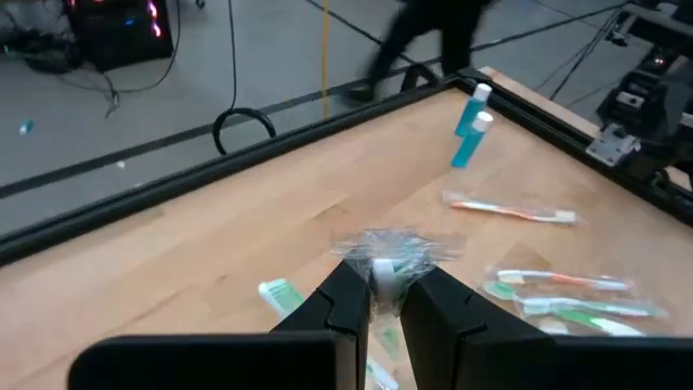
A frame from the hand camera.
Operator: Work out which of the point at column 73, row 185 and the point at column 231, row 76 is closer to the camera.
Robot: point at column 73, row 185
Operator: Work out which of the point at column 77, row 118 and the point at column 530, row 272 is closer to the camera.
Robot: point at column 530, row 272
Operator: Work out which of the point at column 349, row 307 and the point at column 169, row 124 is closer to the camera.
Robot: point at column 349, row 307
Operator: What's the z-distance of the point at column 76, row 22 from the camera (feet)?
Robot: 6.5
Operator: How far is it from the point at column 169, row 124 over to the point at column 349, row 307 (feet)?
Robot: 6.9
